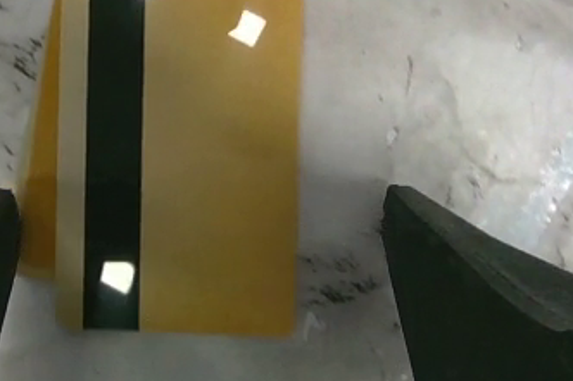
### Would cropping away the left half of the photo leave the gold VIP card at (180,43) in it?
No.

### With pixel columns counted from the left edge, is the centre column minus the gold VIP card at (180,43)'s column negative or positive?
Positive.

